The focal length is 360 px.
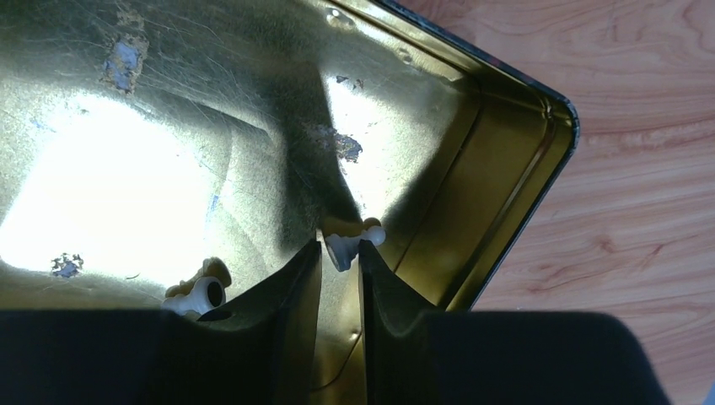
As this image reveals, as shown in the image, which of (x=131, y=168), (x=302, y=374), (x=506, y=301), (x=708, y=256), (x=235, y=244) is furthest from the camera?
(x=708, y=256)

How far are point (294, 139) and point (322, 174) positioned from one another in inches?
0.69

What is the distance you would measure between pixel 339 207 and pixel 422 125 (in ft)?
0.15

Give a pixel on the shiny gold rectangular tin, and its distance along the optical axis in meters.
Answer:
(506, 169), 0.118 meters

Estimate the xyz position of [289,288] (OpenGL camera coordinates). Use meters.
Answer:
(-0.016, -0.022, -0.090)

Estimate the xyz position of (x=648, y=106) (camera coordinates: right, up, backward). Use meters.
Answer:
(0.135, 0.043, -0.165)

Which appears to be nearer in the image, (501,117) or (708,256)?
(501,117)

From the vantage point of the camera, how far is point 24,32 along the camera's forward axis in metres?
0.10

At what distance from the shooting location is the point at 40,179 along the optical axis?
121 millimetres

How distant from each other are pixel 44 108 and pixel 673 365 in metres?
0.39

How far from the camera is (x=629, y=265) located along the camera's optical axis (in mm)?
207

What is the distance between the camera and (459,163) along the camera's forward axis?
147 mm

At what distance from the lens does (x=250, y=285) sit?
6.12 inches

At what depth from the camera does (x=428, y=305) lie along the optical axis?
8.2 centimetres

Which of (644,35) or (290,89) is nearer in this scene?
(290,89)

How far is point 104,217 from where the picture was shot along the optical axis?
131mm

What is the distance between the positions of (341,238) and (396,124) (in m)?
0.05

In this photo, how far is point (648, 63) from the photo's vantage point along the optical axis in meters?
0.15
